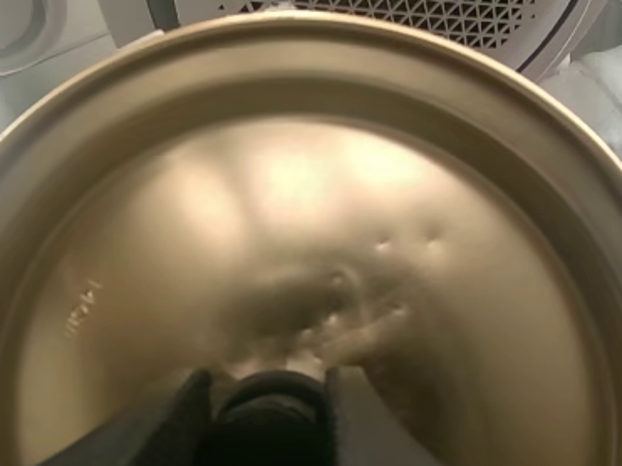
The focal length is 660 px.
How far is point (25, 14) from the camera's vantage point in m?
1.123

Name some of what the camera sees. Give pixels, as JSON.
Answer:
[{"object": "lid", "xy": [294, 220]}]

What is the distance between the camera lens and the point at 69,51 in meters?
1.818

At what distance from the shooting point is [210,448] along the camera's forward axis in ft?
0.381

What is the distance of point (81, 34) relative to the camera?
1.781 meters

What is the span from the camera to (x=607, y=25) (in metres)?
1.716

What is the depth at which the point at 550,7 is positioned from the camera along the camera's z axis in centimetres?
100.8
